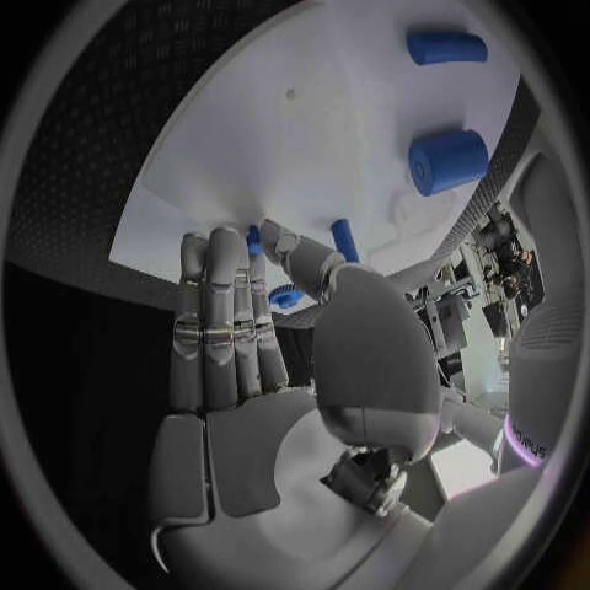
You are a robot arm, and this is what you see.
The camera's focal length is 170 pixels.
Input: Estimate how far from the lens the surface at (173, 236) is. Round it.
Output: approximately 12 centimeters
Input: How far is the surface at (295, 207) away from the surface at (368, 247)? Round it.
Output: approximately 13 centimeters
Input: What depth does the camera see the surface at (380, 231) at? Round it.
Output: approximately 18 centimeters
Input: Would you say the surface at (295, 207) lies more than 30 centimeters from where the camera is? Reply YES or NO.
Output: NO
